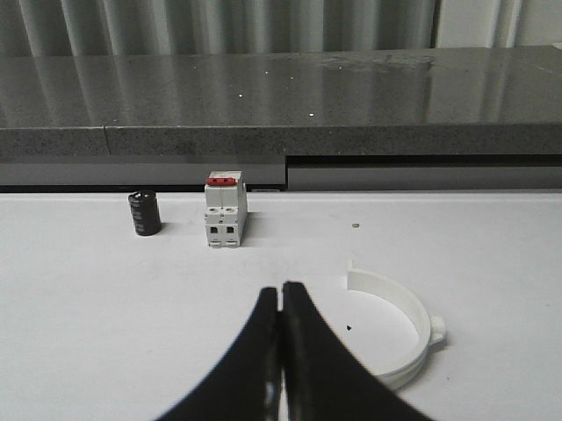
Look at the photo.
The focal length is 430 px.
Please estimate the real-world length of the small dark cylinder, taking its longest visible dimension. I need it in centimetres. Roughly is fine.
Answer:
5 cm
In this picture, how far from the camera is the small dark cylinder in centimetres? Roughly is fine.
Answer:
48 cm
